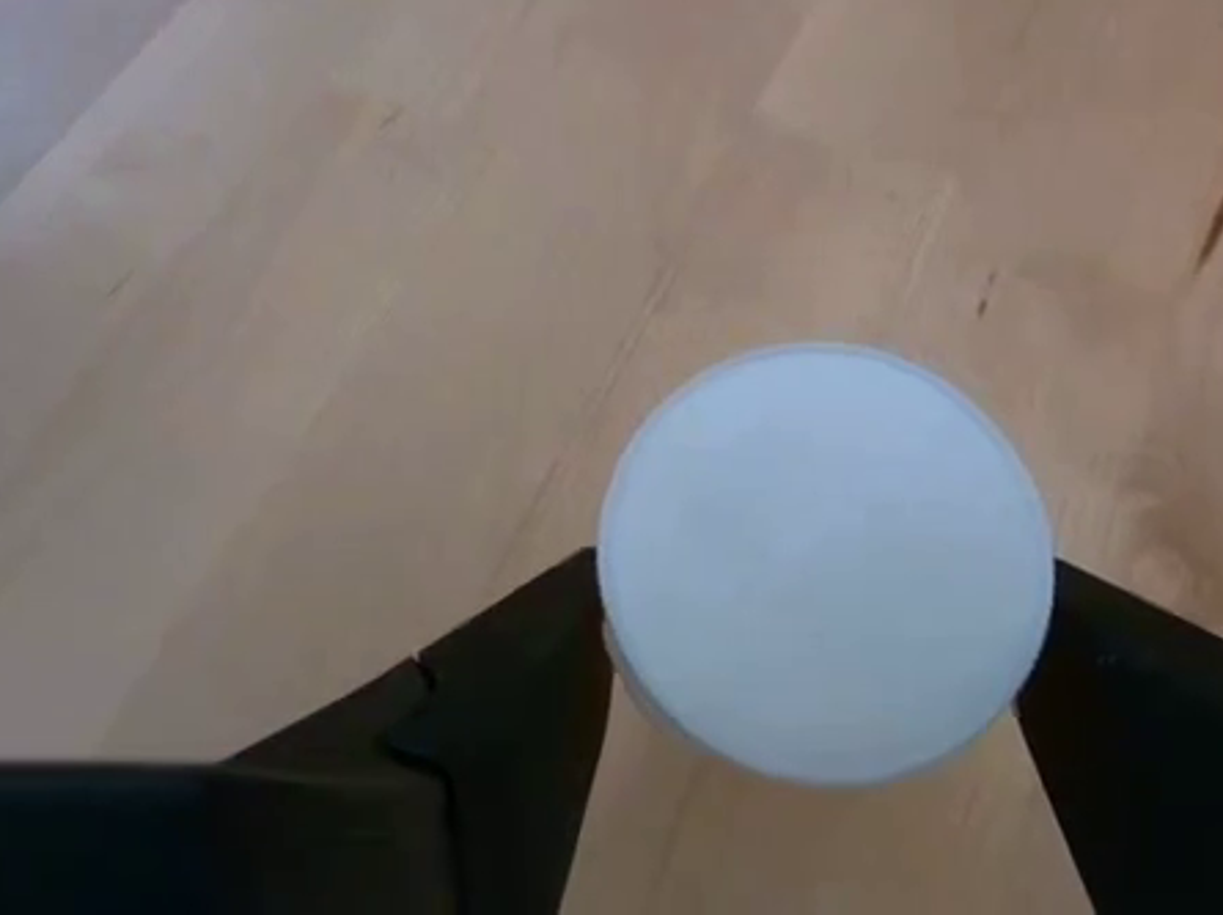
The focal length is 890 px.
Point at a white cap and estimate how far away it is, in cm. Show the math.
Position in the image: (828, 559)
Opposite edges: (600, 564), (1051, 564)
Span in the image = 1051 − 600 = 451 px
Physical span ≈ 4.3 cm
Depth = focal length × physical span / span in the image = 890 × 4.3 / 451 = 8.5 cm
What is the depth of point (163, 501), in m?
0.16
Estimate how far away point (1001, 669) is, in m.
0.08
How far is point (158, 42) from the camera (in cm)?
19.9
